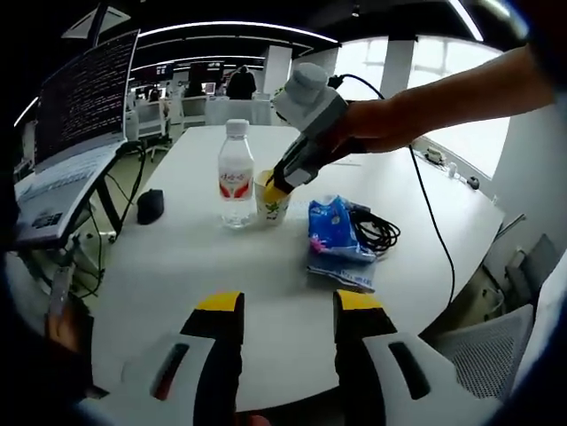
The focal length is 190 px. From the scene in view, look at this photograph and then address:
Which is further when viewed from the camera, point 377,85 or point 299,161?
point 377,85

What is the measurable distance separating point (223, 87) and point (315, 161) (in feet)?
11.81

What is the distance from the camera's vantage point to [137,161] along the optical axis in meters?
2.19

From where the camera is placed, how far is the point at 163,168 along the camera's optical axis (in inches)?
18.27

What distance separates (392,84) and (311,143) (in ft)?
11.53

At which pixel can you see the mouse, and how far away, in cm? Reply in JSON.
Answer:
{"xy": [151, 206], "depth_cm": 28.3}

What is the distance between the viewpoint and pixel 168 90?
2.49m

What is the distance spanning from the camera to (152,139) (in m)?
2.25

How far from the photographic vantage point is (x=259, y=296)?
0.708 feet

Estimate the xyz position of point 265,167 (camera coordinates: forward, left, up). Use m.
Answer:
(0.533, 0.069, 0.128)

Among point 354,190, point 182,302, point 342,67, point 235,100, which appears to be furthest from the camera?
point 342,67

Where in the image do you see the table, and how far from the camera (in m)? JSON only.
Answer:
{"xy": [177, 266], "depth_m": 0.226}

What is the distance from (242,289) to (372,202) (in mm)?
383

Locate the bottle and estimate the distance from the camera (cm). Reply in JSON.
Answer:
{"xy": [236, 173], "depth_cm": 24.9}

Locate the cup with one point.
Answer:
(271,207)

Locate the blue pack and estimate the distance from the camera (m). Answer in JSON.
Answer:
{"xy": [335, 238], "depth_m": 0.289}

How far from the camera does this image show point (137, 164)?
211.6 centimetres

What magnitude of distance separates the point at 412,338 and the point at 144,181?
252.2 centimetres

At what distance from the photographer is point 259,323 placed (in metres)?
0.19

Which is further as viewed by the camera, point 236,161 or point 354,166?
point 354,166

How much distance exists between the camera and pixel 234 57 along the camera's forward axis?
165.48 inches

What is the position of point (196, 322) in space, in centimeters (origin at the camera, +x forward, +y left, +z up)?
(7.0, 4.4, -5.3)
